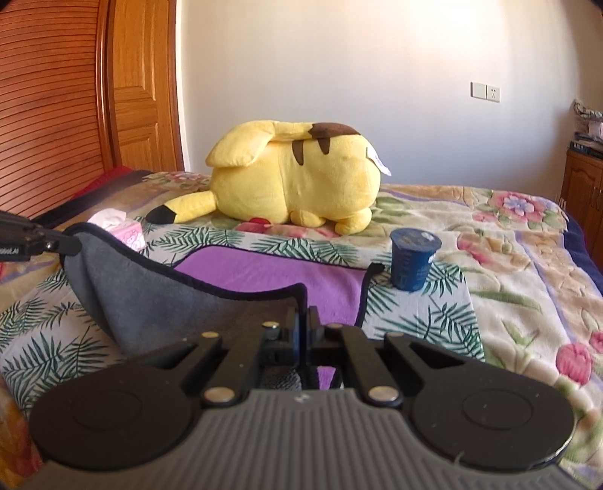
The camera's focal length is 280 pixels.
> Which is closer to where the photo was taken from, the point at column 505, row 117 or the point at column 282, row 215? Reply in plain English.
Checking the point at column 505, row 117 against the point at column 282, row 215, the one with less depth is the point at column 282, row 215.
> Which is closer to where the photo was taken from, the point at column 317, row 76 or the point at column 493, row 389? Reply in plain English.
Checking the point at column 317, row 76 against the point at column 493, row 389, the one with less depth is the point at column 493, row 389.
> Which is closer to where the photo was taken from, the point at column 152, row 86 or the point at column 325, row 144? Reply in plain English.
Checking the point at column 152, row 86 against the point at column 325, row 144, the one with less depth is the point at column 325, row 144.
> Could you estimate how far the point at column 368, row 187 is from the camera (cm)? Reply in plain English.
The point at column 368, row 187 appears at a camera distance of 51.4 cm.
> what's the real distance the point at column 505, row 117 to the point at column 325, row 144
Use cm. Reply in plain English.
Straight-line distance, the point at column 505, row 117 to the point at column 325, row 144: 124.3 cm.
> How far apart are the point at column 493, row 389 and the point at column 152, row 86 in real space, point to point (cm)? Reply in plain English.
Between the point at column 493, row 389 and the point at column 152, row 86, the distance is 196.4 cm.
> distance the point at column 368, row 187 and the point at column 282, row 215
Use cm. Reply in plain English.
Going straight from the point at column 368, row 187 to the point at column 282, row 215 covers 18.4 cm.
